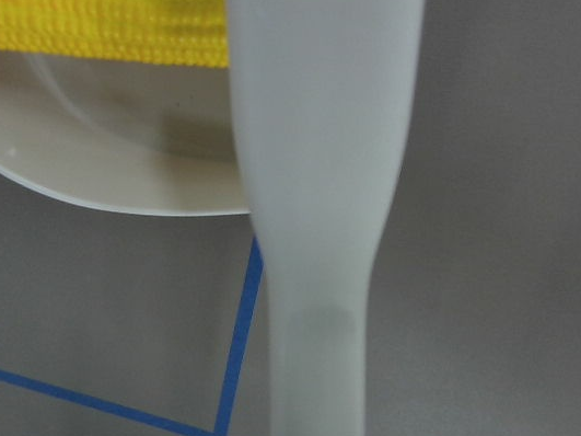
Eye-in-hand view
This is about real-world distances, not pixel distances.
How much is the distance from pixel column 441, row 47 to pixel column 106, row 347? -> 302 mm
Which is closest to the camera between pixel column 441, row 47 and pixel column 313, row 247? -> pixel column 313, row 247
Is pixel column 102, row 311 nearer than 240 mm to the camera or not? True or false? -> false
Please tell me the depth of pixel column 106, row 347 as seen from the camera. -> 369 mm
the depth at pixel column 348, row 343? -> 141 mm
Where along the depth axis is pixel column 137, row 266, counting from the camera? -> 345 mm
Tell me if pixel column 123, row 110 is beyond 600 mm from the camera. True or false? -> false
